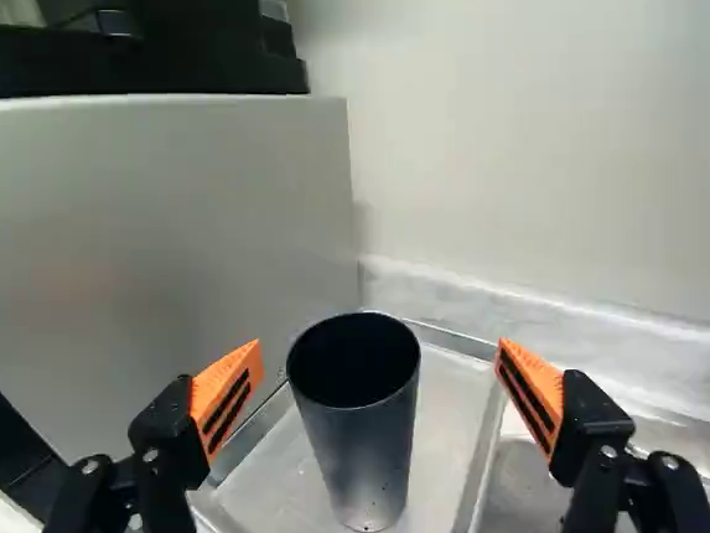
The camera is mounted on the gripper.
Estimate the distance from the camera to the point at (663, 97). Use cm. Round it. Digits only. 25
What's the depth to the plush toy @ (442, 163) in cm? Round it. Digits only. Can't see any plush toy.
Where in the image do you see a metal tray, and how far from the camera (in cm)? (449, 404), 34 cm
